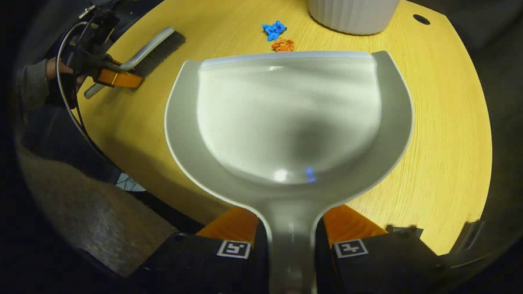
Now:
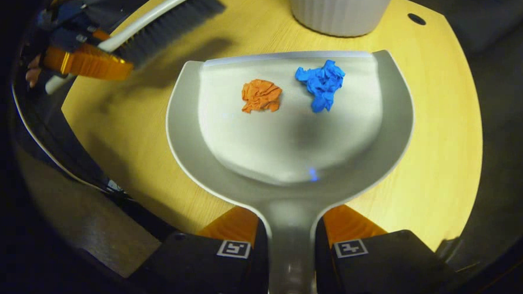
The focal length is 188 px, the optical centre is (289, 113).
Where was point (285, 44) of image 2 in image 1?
[306, 42]
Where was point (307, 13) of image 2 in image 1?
[325, 14]
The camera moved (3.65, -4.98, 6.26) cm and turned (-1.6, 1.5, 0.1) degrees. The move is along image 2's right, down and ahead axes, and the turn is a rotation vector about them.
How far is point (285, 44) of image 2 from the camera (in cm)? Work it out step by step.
In image 1: (306, 42)
Lens distortion: too large to triangulate
Estimated depth ≈ 25.6 cm
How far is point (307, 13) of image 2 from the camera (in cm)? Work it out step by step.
In image 1: (325, 14)
Lens distortion: too large to triangulate
Estimated depth ≈ 23.5 cm
